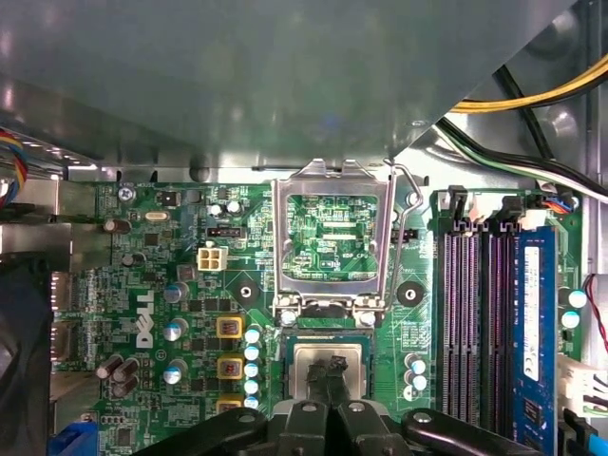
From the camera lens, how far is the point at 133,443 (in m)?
0.170

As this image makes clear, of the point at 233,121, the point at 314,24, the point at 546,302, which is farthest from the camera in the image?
the point at 546,302

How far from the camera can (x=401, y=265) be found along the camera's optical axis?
0.172m

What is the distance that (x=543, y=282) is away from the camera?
14.5 cm

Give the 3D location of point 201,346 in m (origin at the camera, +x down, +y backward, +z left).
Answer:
(0.051, -0.170, 0.046)

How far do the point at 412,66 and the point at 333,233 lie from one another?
0.106m

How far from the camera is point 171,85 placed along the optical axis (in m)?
0.082

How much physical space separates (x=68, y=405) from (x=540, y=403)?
0.186 m

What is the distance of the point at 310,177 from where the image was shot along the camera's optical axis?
144mm

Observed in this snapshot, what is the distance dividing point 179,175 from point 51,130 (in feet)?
0.202

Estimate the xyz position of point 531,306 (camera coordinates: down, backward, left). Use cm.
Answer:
(3.0, -15.1, -9.3)

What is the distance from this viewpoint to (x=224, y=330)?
16.5 centimetres

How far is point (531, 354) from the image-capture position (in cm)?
15.1

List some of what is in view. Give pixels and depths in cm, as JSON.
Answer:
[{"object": "cpu", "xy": [353, 367], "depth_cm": 16.6}, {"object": "blue module", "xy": [532, 332], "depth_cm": 15.1}, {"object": "green motherboard", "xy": [172, 286], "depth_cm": 16.4}]

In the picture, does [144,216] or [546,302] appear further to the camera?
[144,216]

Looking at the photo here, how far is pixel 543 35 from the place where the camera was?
0.605 feet

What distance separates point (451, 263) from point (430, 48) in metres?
0.124

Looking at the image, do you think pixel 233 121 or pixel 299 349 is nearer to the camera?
pixel 233 121
